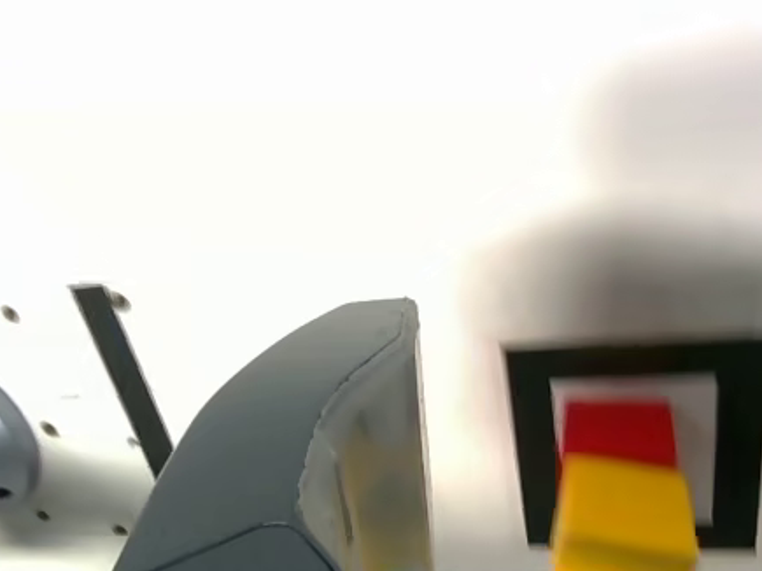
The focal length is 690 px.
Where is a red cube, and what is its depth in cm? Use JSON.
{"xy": [620, 431], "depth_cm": 25.3}
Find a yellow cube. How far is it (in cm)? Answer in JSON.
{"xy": [624, 522], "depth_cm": 21.5}
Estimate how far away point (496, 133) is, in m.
0.231
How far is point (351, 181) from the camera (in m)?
0.251
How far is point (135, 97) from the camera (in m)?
0.255
